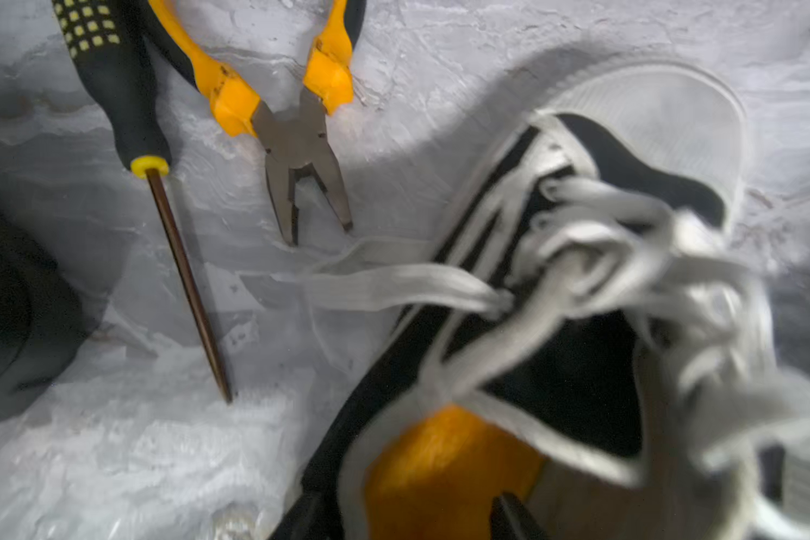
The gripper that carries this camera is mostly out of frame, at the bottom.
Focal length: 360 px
Along the tool axis, the screwdriver sits beyond the tool tip by 112 millimeters.
Measured against the claw, the screwdriver lies left.
In the camera picture, the jaws need to travel toward the screwdriver by going up.
